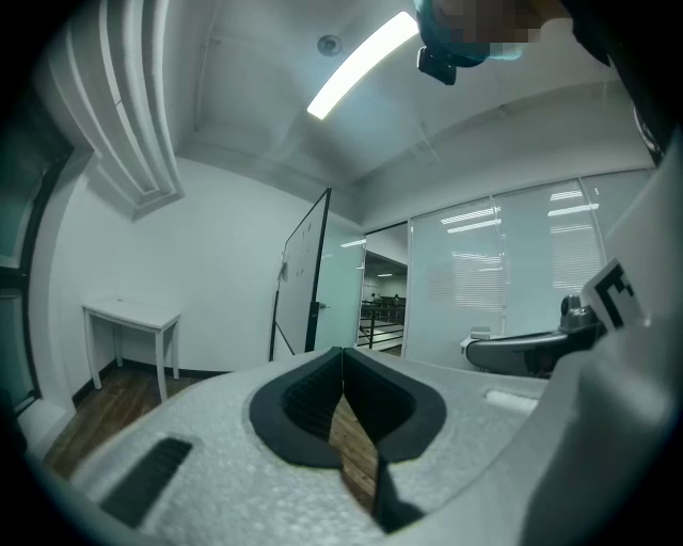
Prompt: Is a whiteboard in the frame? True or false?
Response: true

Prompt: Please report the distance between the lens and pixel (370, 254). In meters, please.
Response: It's 3.30 m away.

